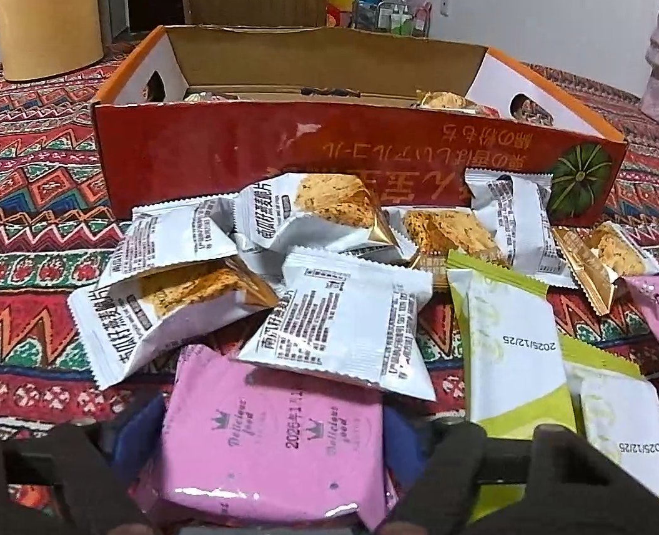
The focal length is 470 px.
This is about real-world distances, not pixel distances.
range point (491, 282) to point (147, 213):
169mm
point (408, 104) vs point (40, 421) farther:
point (408, 104)
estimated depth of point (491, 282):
199mm
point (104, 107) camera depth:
200mm
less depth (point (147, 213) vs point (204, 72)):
point (147, 213)
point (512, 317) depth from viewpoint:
184mm
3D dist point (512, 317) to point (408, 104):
312mm
